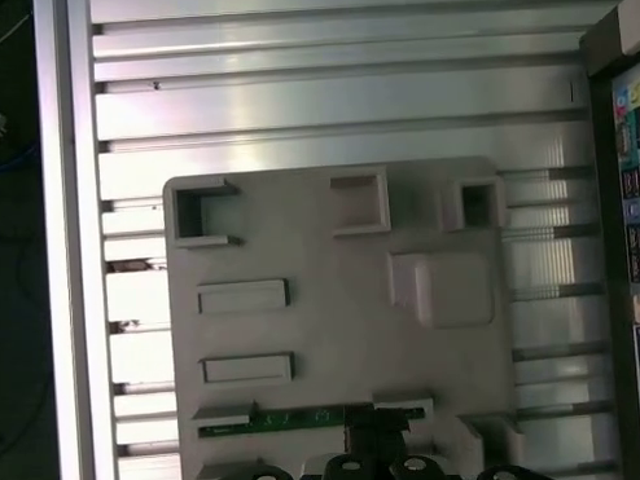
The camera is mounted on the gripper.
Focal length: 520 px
distance from camera to the grey fixture plate at 343,344 in inches? A rough figure will do. Use a full sentence.
=> Judging by eye, the grey fixture plate at 343,344 is 13in from the camera.
Find the distance between the ribbed metal table at 319,60 and the camera. Use inches. A rough figure will do. Use a full sentence.
=> In this image, the depth of the ribbed metal table at 319,60 is roughly 13in.
Say the depth of point 218,141. Use inches. A rough figure will do. Use a full sentence.
=> Point 218,141 sits 13in from the camera.
How far does point 223,192 lie from the point of view of this shot in inches? A rough figure will do. Use a full sentence.
=> From where the picture was taken, point 223,192 is about 13in away.
Calculate the distance from the grey fixture plate at 343,344 to the ribbed metal table at 319,60. Use inches. A rough figure will do. Use a full sentence.
=> The segment joining the grey fixture plate at 343,344 and the ribbed metal table at 319,60 has a length of 7in.
Work out how far point 442,390 is from point 194,339. Use inches. A rough figure will do. Use a full sentence.
=> A straight line from point 442,390 to point 194,339 would be 6in long.
What depth would a depth sensor at the camera report for point 170,21 in inches? A rough figure will do. Use a full sentence.
=> Point 170,21 lies at roughly 14in from the camera.
What distance separates point 223,192 from point 108,57 in inches? A rough figure will do. Tell me briefly.
=> Straight-line distance, point 223,192 to point 108,57: 5in.
